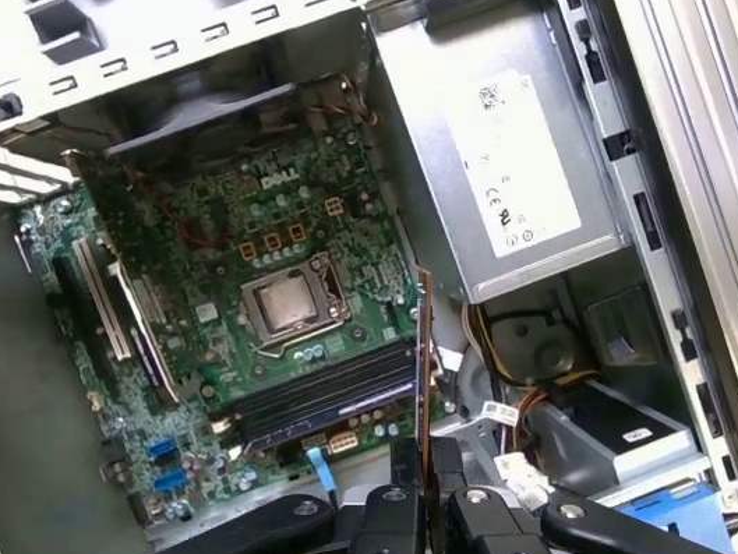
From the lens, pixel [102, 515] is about 36 cm away.
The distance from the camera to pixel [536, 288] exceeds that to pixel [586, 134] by 16 cm.
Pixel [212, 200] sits 39 cm from the camera.
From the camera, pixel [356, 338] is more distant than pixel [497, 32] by 15 cm.
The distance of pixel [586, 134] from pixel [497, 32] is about 6 cm.
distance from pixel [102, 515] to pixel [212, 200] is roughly 22 cm
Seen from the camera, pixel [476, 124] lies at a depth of 25 cm.
